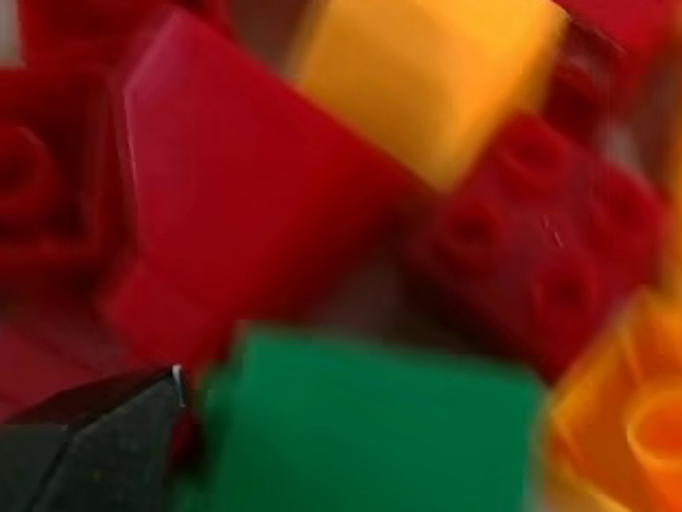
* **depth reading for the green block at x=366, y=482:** 9.7 centimetres.
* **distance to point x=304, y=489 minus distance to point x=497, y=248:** -2.2 centimetres.
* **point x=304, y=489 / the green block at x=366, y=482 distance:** 0.7 centimetres.
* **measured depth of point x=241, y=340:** 10.4 centimetres.
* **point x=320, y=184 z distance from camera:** 11.1 centimetres.
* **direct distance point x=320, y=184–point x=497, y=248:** 2.7 centimetres.
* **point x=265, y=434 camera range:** 10.0 centimetres.
